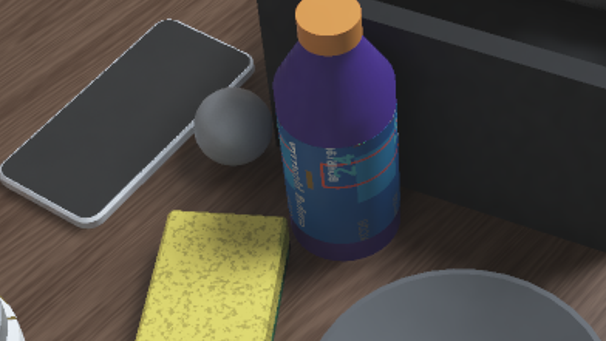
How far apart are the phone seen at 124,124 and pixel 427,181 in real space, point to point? 6.9 inches
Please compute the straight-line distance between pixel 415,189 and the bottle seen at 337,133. 4.5 inches
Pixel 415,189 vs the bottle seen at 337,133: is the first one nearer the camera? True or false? false
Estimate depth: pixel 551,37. 32.9 inches
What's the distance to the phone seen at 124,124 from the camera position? 31.8 inches
